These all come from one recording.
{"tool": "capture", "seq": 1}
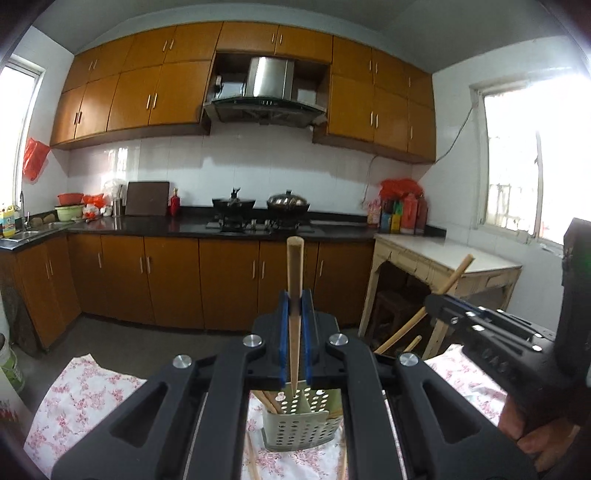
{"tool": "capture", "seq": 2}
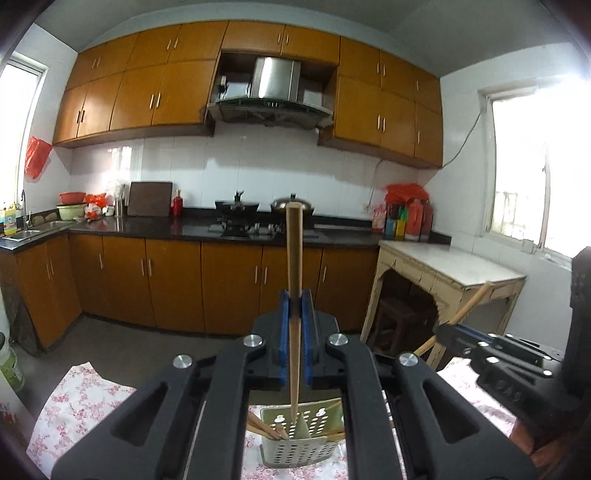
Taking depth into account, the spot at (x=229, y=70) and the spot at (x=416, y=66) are 1.71 m apart.
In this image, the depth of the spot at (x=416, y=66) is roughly 1.42 m.
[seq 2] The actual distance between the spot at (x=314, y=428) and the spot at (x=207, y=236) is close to 1.18 m.
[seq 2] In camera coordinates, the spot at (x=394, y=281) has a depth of 1.55 m.
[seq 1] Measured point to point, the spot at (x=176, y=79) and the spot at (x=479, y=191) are 2.43 m apart.
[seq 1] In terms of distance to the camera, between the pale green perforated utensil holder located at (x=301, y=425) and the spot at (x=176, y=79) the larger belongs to the spot at (x=176, y=79).
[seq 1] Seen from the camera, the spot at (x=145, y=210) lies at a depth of 1.59 m.
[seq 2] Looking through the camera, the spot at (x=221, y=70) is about 1.33 m away.
